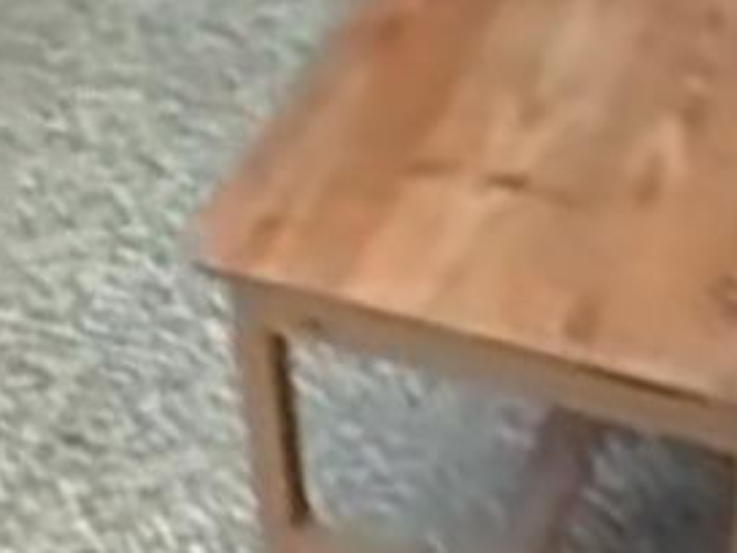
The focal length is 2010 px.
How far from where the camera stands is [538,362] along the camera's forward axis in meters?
1.474

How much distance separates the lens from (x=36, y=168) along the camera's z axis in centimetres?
230.7

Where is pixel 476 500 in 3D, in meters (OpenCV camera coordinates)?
(0.107, 0.221, 1.979)

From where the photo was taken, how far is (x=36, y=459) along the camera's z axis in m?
2.036

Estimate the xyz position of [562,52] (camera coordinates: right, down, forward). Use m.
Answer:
(0.160, -0.184, 1.638)

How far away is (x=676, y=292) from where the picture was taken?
1.480 meters

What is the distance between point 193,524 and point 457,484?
26.0 cm

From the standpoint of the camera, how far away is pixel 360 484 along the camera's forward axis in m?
2.017

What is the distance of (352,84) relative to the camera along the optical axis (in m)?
1.656

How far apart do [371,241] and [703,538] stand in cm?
54.3

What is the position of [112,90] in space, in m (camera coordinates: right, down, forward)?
(-0.300, -0.220, 2.398)

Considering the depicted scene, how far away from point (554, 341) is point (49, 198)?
947 millimetres

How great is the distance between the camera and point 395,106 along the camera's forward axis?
1634 mm

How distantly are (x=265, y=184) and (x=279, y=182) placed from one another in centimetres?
1.1

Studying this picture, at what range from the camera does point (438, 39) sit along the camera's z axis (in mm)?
1686

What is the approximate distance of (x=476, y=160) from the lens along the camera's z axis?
157.7cm
